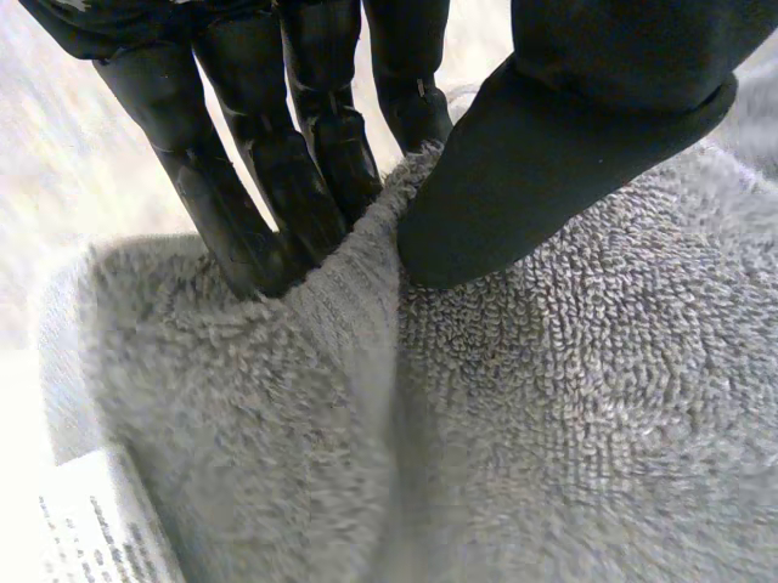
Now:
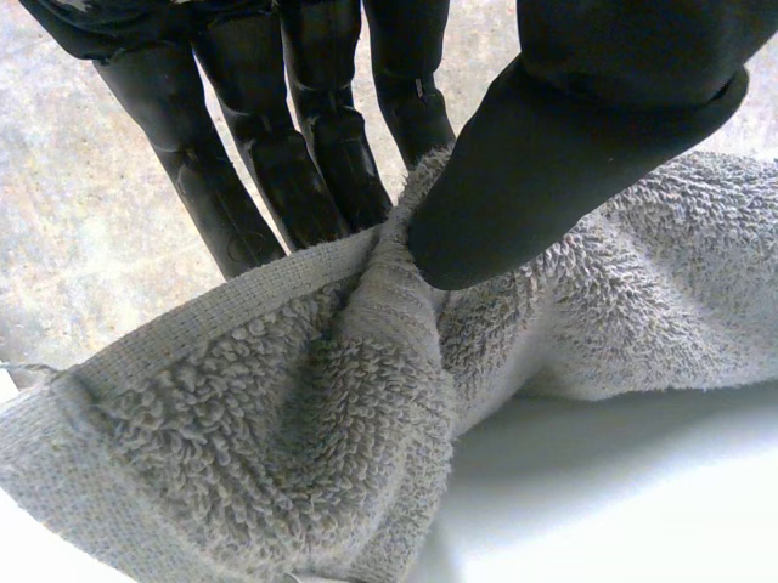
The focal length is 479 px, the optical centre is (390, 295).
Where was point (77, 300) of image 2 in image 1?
out of view
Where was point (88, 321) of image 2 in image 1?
out of view
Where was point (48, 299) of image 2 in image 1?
out of view
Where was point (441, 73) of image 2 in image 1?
hidden
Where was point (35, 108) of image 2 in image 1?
out of view
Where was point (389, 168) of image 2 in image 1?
hidden
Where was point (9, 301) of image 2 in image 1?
out of view
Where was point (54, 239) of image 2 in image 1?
out of view
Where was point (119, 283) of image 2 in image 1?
out of view
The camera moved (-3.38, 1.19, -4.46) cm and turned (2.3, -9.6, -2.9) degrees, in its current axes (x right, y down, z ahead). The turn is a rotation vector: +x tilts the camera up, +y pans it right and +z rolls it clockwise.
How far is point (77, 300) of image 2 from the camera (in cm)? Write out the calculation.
In image 1: out of view, so can't triangulate
Estimated depth ≈ 55.8 cm
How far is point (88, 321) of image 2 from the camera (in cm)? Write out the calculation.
In image 1: out of view, so can't triangulate
Estimated depth ≈ 56.6 cm
